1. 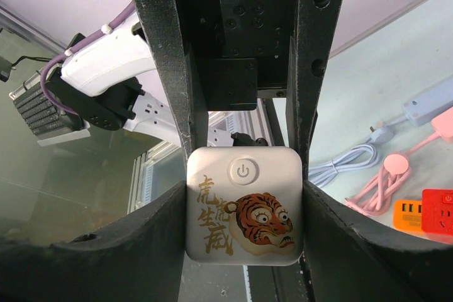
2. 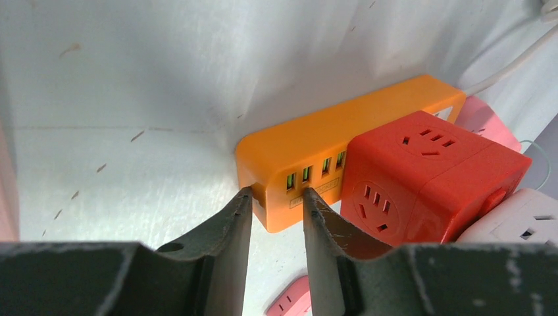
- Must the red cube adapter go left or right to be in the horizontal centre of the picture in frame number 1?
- left
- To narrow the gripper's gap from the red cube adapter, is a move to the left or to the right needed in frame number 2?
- right
